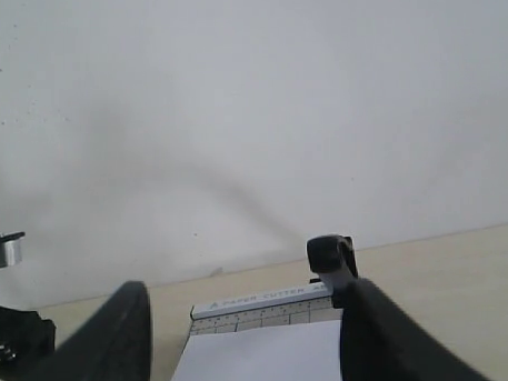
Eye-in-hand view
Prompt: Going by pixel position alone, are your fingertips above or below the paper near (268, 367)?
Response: above

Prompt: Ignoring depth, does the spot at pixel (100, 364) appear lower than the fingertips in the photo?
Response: yes

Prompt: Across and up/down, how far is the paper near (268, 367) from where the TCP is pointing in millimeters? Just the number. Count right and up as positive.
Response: +22, -272

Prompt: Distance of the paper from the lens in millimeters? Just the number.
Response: 504

